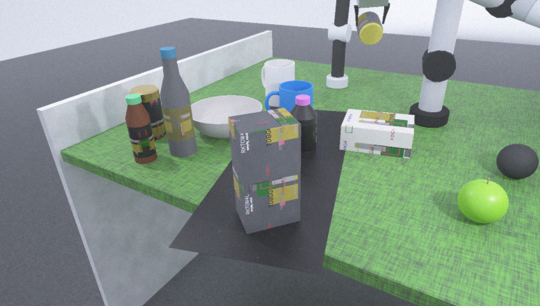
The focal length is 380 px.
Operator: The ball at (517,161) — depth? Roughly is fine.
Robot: 0.68 meters
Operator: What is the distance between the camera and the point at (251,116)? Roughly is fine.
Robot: 0.57 meters
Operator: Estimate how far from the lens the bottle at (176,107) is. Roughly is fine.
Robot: 0.78 meters
